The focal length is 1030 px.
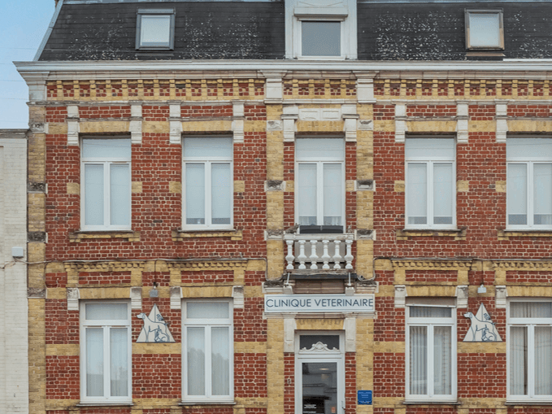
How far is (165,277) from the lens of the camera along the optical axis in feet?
69.0

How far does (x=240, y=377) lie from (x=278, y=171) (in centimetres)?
425

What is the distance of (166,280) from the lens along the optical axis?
2104cm

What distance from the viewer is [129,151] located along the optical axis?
845 inches

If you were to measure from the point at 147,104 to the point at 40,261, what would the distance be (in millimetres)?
3869

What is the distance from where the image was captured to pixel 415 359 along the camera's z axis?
829 inches

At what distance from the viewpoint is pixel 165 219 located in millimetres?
21119

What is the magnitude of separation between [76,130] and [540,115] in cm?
954

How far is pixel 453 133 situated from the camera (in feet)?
69.4

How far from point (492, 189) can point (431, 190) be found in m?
1.24

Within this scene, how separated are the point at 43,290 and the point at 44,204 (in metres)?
1.75

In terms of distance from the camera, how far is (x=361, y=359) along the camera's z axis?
2077cm

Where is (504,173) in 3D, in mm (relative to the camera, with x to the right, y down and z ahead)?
(4696, -685, 20990)

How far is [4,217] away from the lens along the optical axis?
69.9 feet

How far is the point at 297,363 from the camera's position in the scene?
2089 cm

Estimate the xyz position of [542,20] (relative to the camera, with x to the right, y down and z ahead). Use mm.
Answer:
(5752, -4017, 21947)

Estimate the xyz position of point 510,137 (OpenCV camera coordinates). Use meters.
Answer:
(4.88, -1.45, 21.17)

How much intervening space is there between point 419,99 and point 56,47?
772 cm
